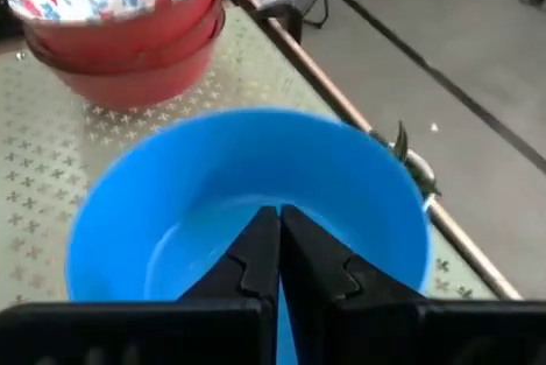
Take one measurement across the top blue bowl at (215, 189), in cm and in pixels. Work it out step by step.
Real size ≈ 12.1 cm
Edges: (80, 209), (420, 196)
Size in the image = √((420 − 80)² + (209 − 196)²) = 340 px
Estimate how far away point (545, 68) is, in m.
2.01
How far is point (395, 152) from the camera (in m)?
0.31
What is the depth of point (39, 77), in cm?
49.7
